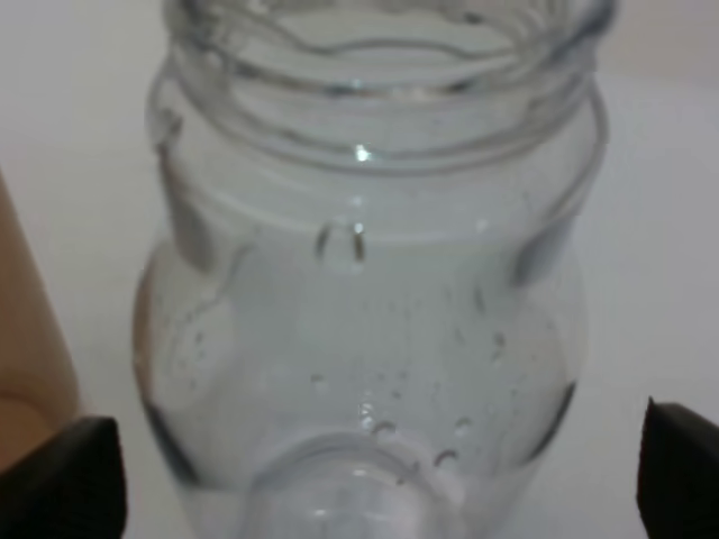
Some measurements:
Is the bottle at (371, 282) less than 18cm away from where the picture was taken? No
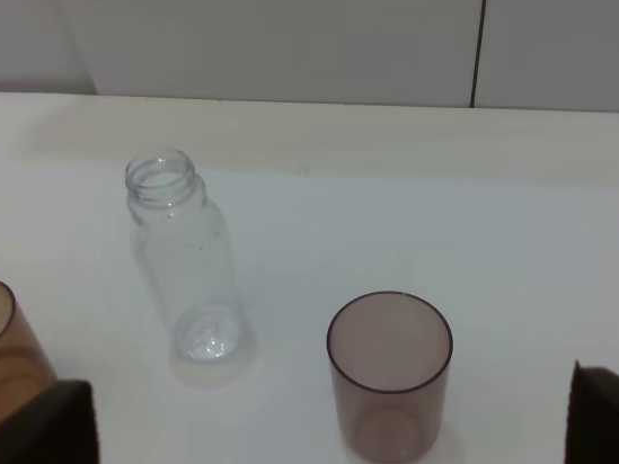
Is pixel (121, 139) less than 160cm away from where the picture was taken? Yes
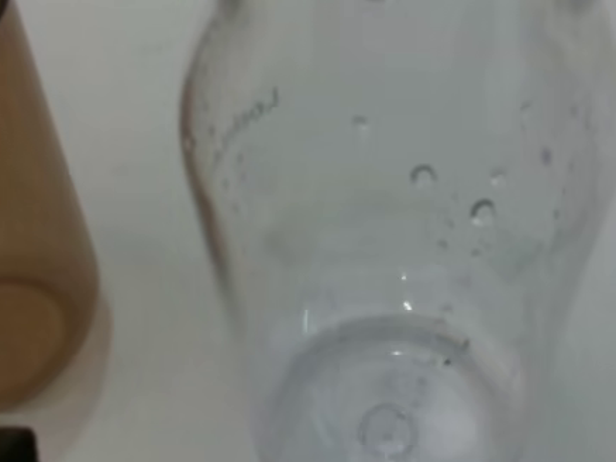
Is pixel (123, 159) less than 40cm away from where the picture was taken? Yes
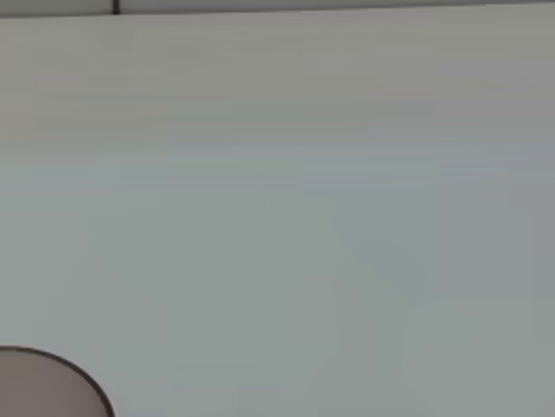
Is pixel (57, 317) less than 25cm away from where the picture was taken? No
